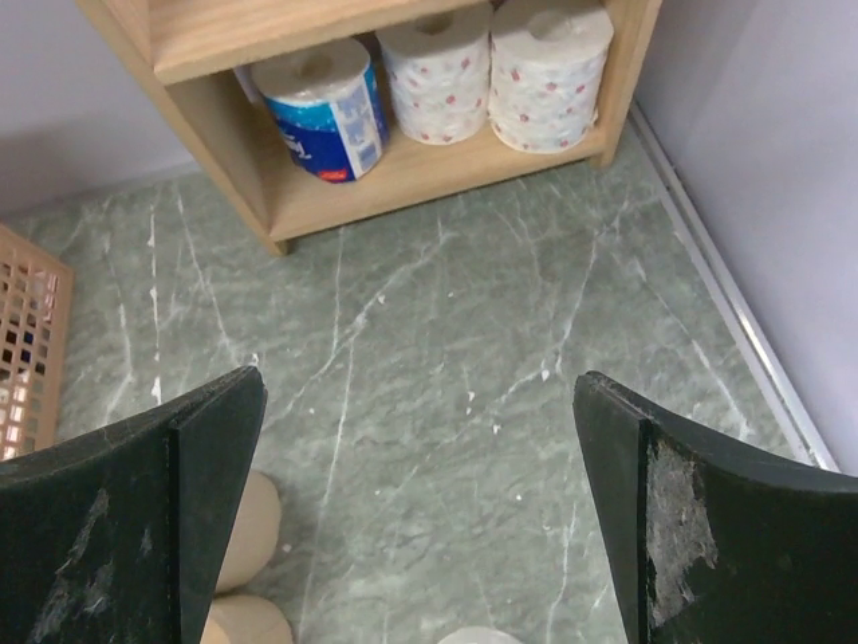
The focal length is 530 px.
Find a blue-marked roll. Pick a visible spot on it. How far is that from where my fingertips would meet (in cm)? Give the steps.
Where the fingertips would meet: pixel (428, 377), depth ≈ 14.9 cm
Blue-marked roll: pixel (319, 91), depth ≈ 47.5 cm
Forward = object depth − fingertip depth = 47.5 − 14.9 = 32.6 cm
Right of the fingertips ≈ -10.5 cm
Down from the fingertips ≈ -22.2 cm
Distance = √(forward² + right² + down²) = √(32.6² + (-10.5)² + (-22.2)²) = 40.8 cm
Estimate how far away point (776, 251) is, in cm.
52.4
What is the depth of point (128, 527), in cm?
8.1
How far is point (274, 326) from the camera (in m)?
0.584
